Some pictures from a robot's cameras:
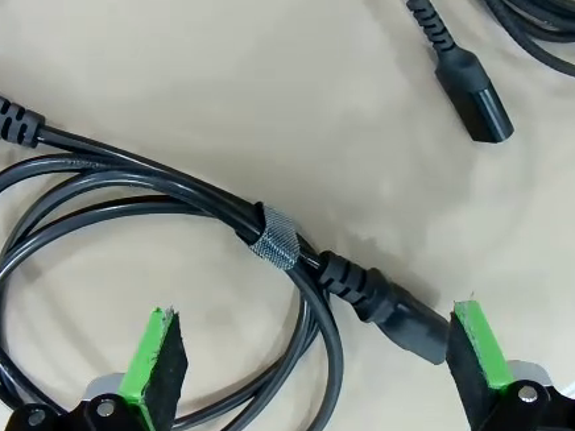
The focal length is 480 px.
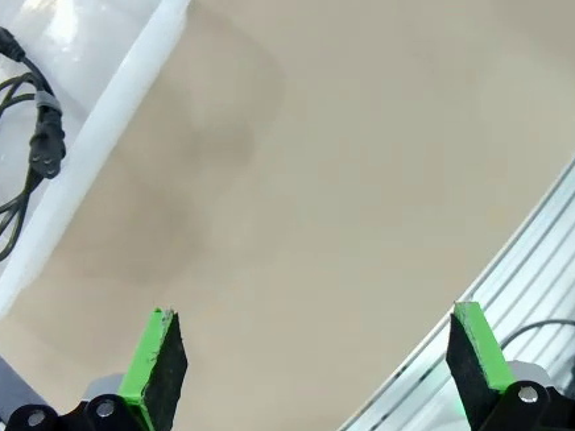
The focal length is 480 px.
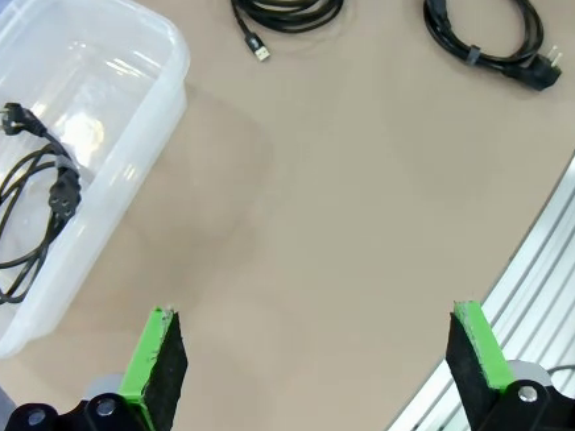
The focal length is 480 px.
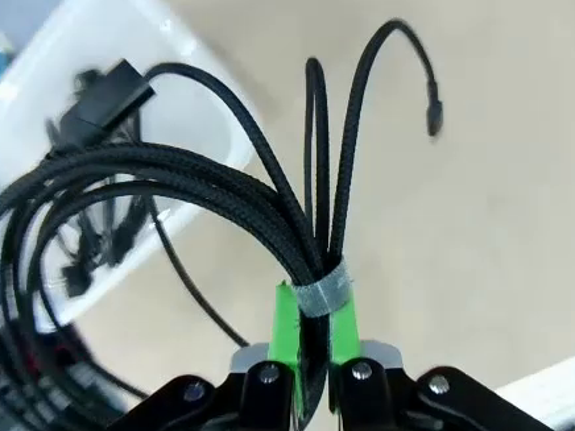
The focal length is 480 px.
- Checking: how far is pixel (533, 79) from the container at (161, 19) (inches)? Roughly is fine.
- about 13 inches
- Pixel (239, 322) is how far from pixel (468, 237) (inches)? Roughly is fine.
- about 10 inches
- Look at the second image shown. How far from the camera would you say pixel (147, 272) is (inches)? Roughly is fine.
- about 16 inches
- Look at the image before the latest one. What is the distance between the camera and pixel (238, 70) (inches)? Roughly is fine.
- about 20 inches
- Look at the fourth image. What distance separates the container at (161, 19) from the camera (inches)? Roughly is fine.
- about 13 inches
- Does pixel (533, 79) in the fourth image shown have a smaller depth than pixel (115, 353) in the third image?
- yes
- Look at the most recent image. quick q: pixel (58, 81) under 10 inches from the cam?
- no
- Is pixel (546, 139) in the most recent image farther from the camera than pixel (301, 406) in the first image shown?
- yes
